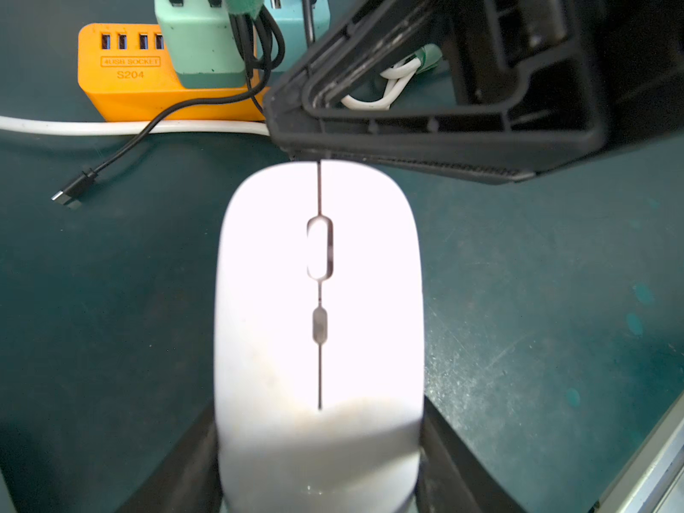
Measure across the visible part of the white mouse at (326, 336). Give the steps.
Real span ≈ 5.6 cm
Endpoints: (214, 336), (424, 336)
Apparent span = 424 - 214 = 210 px
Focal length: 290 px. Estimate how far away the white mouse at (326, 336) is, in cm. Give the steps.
Depth = focal length × real span / apparent span = 290 × 5.6 / 210 = 7.7 cm
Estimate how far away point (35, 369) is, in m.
0.16
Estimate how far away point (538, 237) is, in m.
0.23
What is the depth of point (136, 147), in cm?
19.6
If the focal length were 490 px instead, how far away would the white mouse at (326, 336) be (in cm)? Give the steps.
Depth = focal length × real span / apparent span = 490 × 5.6 / 210 = 13.1 cm
